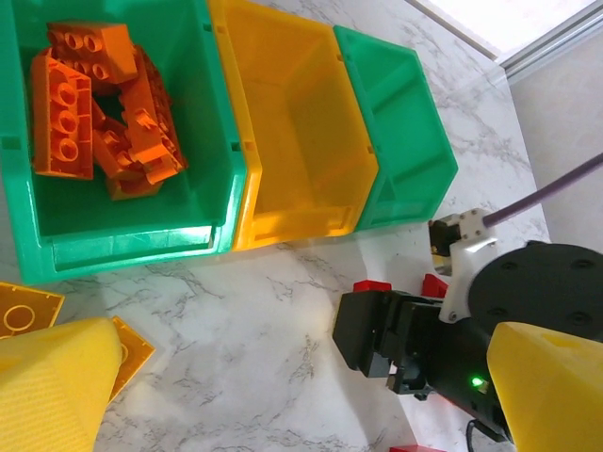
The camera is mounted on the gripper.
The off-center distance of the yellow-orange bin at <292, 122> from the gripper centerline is 1.4 cm left.
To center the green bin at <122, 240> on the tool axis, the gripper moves 10.5 cm left and 3.9 cm down.
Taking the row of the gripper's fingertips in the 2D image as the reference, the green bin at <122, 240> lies above it.
